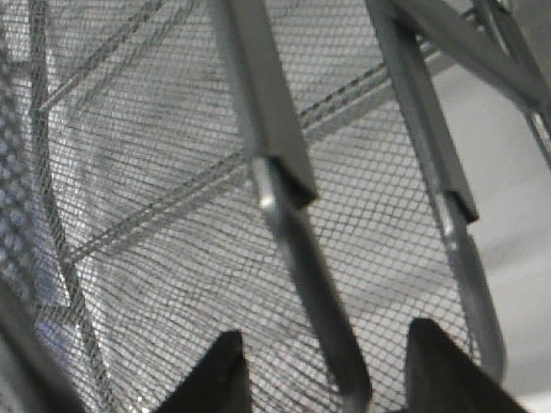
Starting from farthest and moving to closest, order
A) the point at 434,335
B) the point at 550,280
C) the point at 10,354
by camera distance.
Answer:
the point at 550,280 > the point at 434,335 > the point at 10,354

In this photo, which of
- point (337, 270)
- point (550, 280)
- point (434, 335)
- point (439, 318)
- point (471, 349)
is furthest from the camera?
point (337, 270)

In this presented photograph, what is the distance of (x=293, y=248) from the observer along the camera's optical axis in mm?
99

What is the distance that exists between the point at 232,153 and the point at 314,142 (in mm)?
46

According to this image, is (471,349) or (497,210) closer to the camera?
(471,349)

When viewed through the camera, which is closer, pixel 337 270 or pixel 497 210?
pixel 497 210

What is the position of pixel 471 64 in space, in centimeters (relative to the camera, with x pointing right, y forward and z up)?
(5.3, 16.2, 3.9)

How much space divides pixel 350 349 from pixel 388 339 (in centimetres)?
13.6

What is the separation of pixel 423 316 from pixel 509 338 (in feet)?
0.11

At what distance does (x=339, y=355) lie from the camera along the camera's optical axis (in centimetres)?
10.6

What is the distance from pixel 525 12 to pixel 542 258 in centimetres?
8.3

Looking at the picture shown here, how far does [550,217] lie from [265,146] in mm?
136

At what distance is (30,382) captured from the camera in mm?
69

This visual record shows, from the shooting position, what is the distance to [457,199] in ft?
0.46

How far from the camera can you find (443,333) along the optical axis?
102 millimetres

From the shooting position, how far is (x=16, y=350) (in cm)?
6.8

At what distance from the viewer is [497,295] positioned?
207 mm

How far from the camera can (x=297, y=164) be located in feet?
0.33

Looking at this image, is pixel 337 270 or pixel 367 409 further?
pixel 337 270

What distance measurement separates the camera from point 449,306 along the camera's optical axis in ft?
0.72

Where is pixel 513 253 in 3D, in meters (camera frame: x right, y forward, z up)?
(0.081, 0.203, -0.016)

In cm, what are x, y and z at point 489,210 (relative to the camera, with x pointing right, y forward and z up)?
(7.5, 20.9, -0.1)

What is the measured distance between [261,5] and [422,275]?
0.14m
